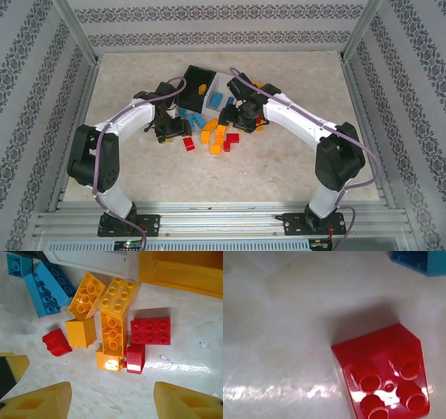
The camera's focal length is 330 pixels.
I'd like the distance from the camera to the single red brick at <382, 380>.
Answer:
4.9 inches
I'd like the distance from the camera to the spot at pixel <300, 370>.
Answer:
5.4 inches
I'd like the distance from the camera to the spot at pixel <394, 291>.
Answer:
5.3 inches
